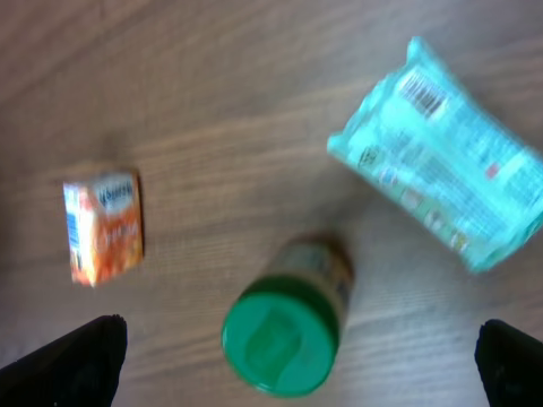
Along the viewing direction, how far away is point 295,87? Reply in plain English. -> The estimated depth of point 295,87 from the camera is 24.4 centimetres.
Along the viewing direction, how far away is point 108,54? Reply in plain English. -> The estimated depth of point 108,54 from the camera is 28.7 centimetres.
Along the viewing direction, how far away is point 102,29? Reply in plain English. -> The estimated depth of point 102,29 from the camera is 28.4 centimetres.
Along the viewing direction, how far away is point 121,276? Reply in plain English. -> The estimated depth of point 121,276 from the camera is 34.2 centimetres.
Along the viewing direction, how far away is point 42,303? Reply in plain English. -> The estimated depth of point 42,303 from the camera is 38.8 centimetres.
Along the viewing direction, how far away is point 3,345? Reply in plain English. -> The estimated depth of point 3,345 from the camera is 42.7 centimetres.
